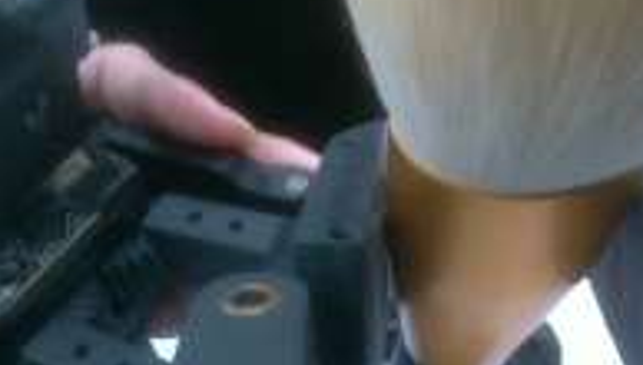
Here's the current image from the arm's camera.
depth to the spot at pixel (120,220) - 15.2 cm
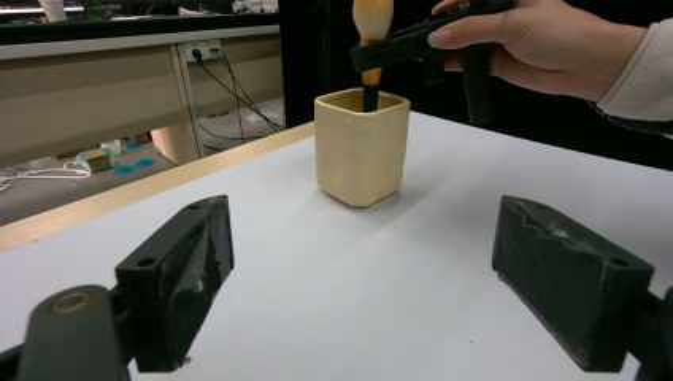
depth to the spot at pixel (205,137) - 207.6 cm
